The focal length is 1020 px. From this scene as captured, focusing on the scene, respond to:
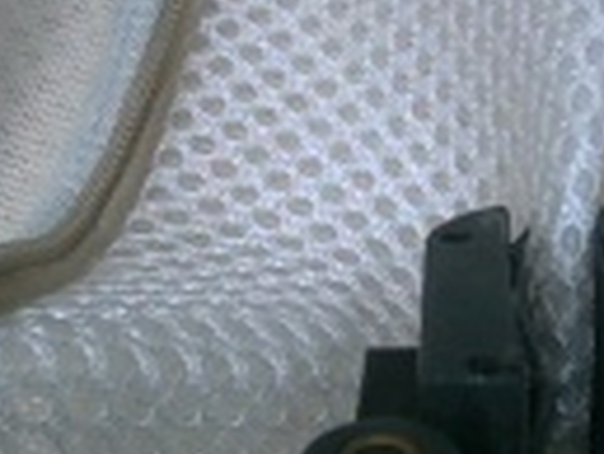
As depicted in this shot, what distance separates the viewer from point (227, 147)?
0.363ft

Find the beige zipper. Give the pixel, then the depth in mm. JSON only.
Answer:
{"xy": [77, 231], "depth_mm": 110}

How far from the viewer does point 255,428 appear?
0.10m

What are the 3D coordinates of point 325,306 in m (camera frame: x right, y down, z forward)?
(0.003, 0.008, 0.102)

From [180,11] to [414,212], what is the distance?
3.6 cm

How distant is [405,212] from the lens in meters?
0.10

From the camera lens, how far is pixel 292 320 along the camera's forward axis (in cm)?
10.2

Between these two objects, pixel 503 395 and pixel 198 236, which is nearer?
pixel 503 395

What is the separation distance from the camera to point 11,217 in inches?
4.56

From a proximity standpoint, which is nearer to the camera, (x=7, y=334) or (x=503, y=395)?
(x=503, y=395)

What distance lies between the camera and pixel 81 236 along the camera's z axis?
0.362ft

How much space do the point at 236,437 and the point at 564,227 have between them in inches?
1.47

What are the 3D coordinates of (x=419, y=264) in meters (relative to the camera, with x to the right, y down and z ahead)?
(0.012, 0.004, 0.103)

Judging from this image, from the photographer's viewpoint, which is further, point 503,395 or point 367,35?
point 367,35

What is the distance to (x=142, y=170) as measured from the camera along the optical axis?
0.370 feet

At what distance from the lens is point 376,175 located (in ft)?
0.35
